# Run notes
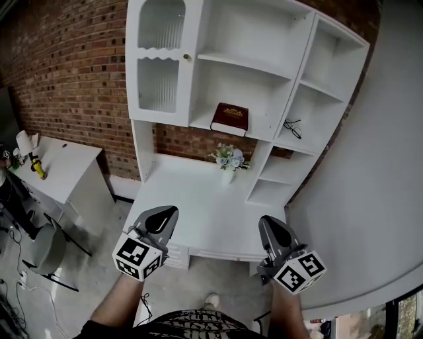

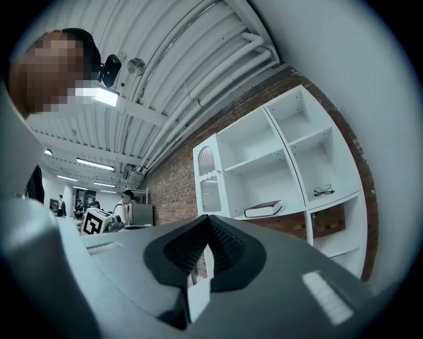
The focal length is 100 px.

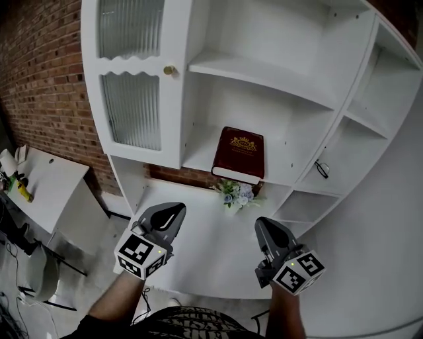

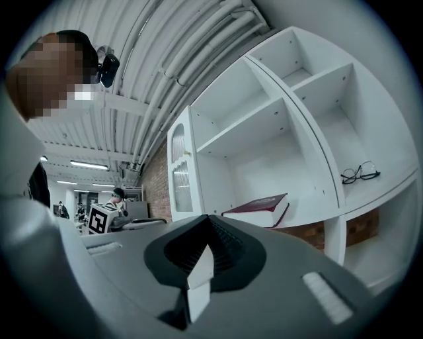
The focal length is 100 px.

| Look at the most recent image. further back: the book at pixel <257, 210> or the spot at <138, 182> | spot at <138, 182> |
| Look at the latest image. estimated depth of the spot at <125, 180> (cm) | 348.4 |
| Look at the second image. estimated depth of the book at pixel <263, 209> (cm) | 43.4 |
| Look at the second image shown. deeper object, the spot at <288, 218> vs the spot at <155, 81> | spot at <155, 81> |
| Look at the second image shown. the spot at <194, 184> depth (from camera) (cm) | 133.8 |
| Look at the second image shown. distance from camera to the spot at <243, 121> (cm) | 66.3 |
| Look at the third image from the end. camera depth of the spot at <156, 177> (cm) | 248.9 |
